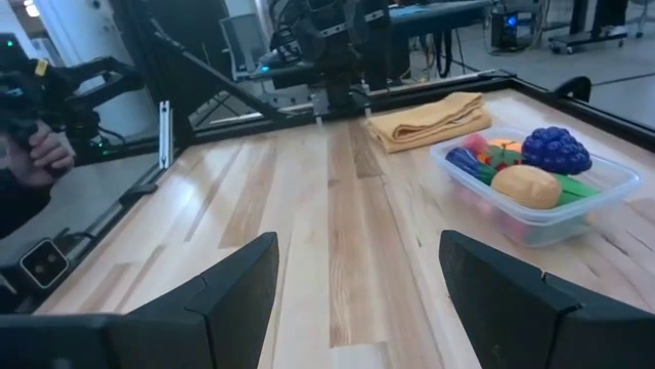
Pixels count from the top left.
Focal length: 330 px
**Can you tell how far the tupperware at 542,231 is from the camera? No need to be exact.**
~29 cm.

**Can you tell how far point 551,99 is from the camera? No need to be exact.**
~58 cm.

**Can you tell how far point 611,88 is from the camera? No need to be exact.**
~268 cm.

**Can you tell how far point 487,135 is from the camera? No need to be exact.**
~41 cm.

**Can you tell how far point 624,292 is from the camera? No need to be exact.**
~25 cm.

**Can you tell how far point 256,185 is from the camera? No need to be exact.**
~53 cm.

